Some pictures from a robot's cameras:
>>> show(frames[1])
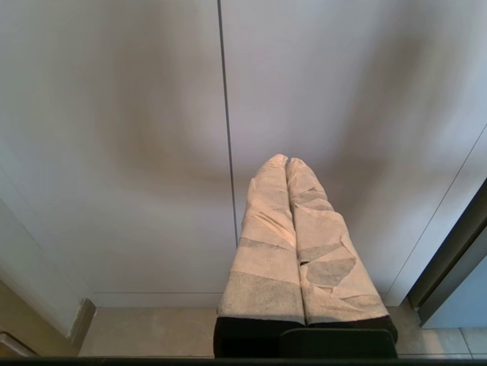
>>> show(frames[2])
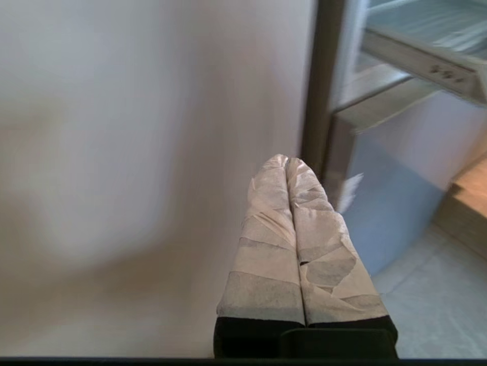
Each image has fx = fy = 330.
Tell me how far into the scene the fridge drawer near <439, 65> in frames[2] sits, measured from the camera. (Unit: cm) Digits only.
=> 42.1
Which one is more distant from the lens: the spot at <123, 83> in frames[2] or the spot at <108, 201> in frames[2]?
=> spot at <108, 201> in frames[2]
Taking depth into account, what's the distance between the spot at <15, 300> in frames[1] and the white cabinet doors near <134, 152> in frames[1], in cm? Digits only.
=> 41.7
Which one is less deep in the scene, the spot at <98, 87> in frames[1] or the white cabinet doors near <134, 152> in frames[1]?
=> spot at <98, 87> in frames[1]
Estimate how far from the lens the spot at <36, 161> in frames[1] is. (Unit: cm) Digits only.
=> 60.9
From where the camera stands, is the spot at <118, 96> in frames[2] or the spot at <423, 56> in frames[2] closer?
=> spot at <118, 96> in frames[2]
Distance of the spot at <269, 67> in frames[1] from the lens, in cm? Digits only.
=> 49.3
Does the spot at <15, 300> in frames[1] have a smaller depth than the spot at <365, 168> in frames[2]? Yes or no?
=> no
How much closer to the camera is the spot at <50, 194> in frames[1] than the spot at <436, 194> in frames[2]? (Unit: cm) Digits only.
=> 31.7
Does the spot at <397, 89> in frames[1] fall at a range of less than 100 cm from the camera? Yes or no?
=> yes
